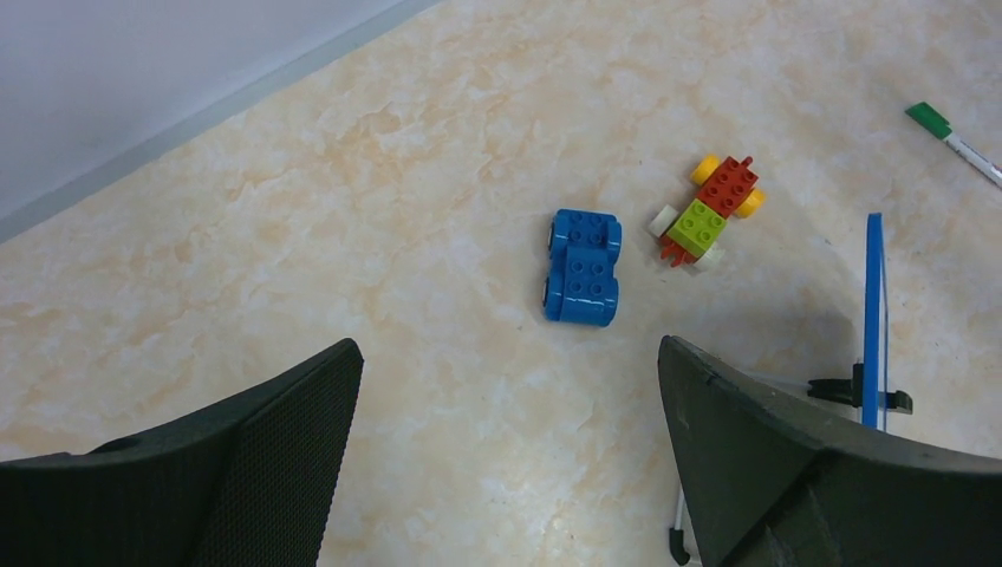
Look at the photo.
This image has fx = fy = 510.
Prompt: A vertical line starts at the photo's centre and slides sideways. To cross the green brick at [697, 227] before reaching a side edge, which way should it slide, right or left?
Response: right

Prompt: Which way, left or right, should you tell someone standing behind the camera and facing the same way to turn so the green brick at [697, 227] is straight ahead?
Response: right

